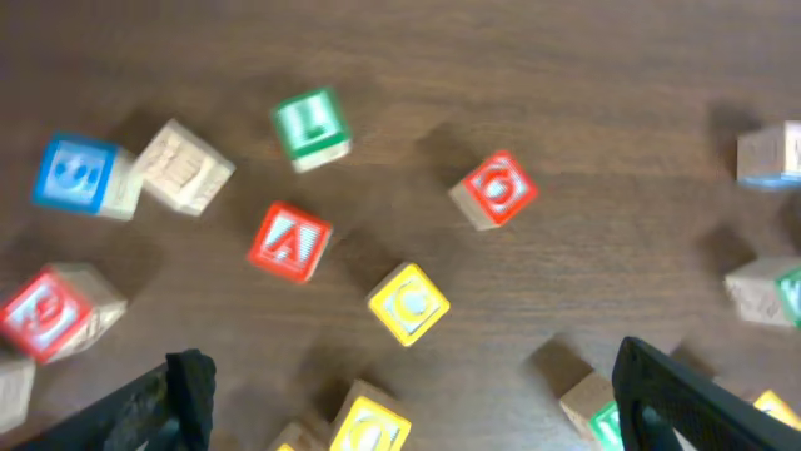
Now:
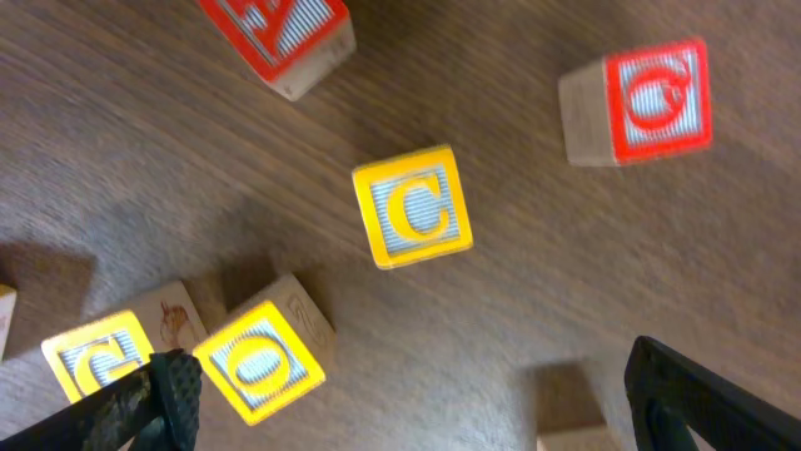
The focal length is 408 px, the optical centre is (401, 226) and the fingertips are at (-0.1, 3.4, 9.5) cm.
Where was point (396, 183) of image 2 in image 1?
[394, 296]
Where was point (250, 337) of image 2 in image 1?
[358, 425]
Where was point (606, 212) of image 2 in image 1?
[516, 245]
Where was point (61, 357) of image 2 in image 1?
out of view
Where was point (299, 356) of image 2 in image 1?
[391, 421]
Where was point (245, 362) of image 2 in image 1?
[362, 442]
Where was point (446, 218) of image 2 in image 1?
[429, 300]
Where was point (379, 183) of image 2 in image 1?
[386, 301]
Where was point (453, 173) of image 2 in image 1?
[420, 276]
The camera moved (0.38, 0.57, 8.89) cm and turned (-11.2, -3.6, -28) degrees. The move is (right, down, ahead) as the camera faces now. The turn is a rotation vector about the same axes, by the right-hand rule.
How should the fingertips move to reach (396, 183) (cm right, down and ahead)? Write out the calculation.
Same point in image 1: (394, 296)
Lens distortion: small
Without the rotation = (394, 296) rotated by (11.2, 3.6, 28) degrees = (406, 213)
Shift in y = 213 - 183 = 30 px
Pixels from centre = 213 - 226 = -13 px
Depth = (focal length * move down - pixels from centre * move ahead) / shift = (408 * 0.57 - (-13) * 8.89) / 30 = (232.56 - (-115.57)) / 30 = 348.13 / 30 = 11.6 cm
Right of the camera = (x - centre x) * depth / focal length = (396 - 401) * 11.6 / 408 = -0.1 cm
Down from the camera = (y - centre y) * depth / focal length = (183 - 226) * 11.6 / 408 = -1.2 cm
Offset = (right, down, depth) - fingertips = (-0.1, -1.2, 11.6) - (-0.1, 3.4, 9.5) = (0.0, -4.6, 2.1) cm
If I closed now, would that point be between the fingertips? no
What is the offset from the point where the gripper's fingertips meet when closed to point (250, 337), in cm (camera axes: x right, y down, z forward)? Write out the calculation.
Same point in image 1: (358, 425)
Lens distortion: small
Without the rotation = (358, 425) rotated by (11.2, 3.6, 28) degrees = (321, 302)
Shift in x = 321 - 250 = 71 px
Pixels from centre = 321 - 401 = -80 px
Depth = (focal length * move right - pixels from centre * move ahead) / shift = (408 * 0.38 - (-80) * 8.89) / 71 = (155.04 - (-711.2)) / 71 = 866.24 / 71 = 12.2 cm
Right of the camera = (x - centre x) * depth / focal length = (250 - 401) * 12.2 / 408 = -4.5 cm
Down from the camera = (y - centre y) * depth / focal length = (337 - 226) * 12.2 / 408 = 3.3 cm
Offset = (right, down, depth) - fingertips = (-4.5, 3.3, 12.2) - (-0.1, 3.4, 9.5) = (-4.4, -0.1, 2.7) cm
If I closed now, would that point be between the fingertips? no
